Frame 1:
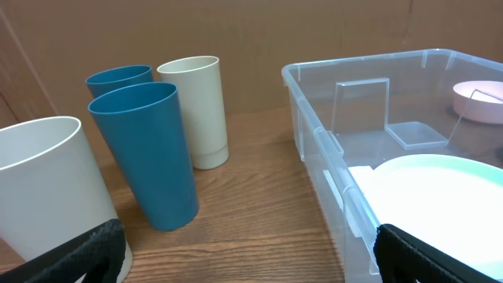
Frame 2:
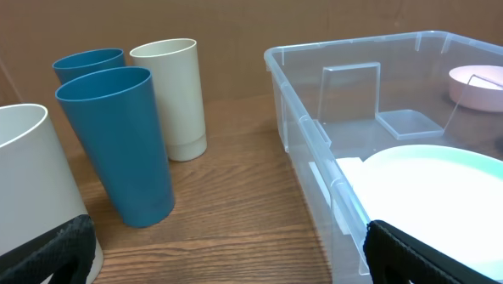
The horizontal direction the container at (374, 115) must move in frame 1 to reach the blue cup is left.
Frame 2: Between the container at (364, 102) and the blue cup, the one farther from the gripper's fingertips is the container.
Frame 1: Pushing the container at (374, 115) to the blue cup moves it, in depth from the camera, closer
